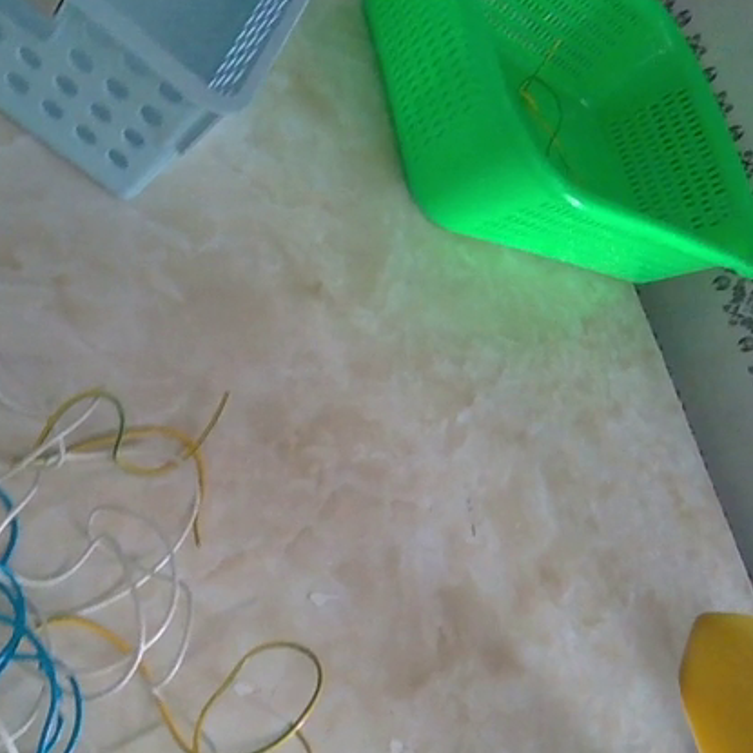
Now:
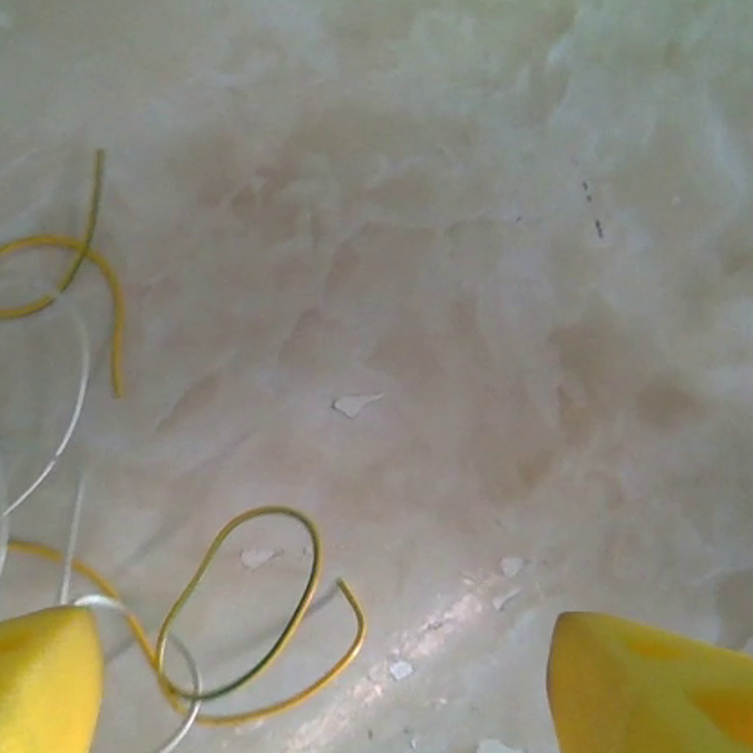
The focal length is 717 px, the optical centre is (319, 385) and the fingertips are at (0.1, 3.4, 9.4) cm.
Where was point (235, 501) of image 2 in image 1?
[239, 643]
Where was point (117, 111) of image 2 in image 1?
[228, 370]
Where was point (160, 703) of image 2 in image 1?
out of view
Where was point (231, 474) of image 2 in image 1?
[241, 623]
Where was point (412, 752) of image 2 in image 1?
out of view
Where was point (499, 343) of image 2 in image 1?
[409, 585]
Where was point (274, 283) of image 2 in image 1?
[291, 504]
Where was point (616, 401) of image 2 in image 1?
[471, 647]
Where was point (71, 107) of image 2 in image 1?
[204, 359]
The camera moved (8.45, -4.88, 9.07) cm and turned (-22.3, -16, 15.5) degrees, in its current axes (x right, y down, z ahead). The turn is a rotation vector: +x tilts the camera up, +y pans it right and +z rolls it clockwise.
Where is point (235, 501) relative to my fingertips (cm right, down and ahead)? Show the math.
Same point in image 1: (239, 643)
Lens distortion: small
Without the rotation = (239, 643) rotated by (22.3, 16, -15.5) degrees = (472, 341)
Parallax in x = 472 - 235 = 237 px
Pixels from centre = 472 - 319 = 153 px
Depth = (focal length · move right - pixels from centre · move ahead) / parallax = (717 · 8.45 - 153 · 9.07) / 237 = (6058.65 - 1387.71) / 237 = 4670.94 / 237 = 19.7 cm
Right of the camera = (x - centre x) · depth / focal length = (235 - 319) · 19.7 / 717 = -2.3 cm
Down from the camera = (y - centre y) · depth / focal length = (501 - 385) · 19.7 / 717 = 3.2 cm
From the fingertips = (right, down, depth) - fingertips = (-2.3, 3.2, 19.7) - (0.1, 3.4, 9.4) = (-2.4, -0.2, 10.3) cm
Between the fingers? no
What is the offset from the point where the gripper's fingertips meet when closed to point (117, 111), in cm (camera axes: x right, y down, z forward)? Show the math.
Same point in image 1: (228, 370)
Lens distortion: small
Without the rotation = (228, 370) rotated by (22.3, 16, -15.5) degrees = (389, 74)
Parallax in x = 389 - 117 = 272 px
Pixels from centre = 389 - 319 = 70 px
Depth = (focal length · move right - pixels from centre · move ahead) / parallax = (717 · 8.45 - 70 · 9.07) / 272 = (6058.65 - 634.9) / 272 = 5423.75 / 272 = 19.9 cm
Right of the camera = (x - centre x) · depth / focal length = (117 - 319) · 19.9 / 717 = -5.6 cm
Down from the camera = (y - centre y) · depth / focal length = (111 - 385) · 19.9 / 717 = -7.6 cm
From the fingertips = (right, down, depth) - fingertips = (-5.6, -7.6, 19.9) - (0.1, 3.4, 9.4) = (-5.7, -11.0, 10.5) cm
Between the fingers? no
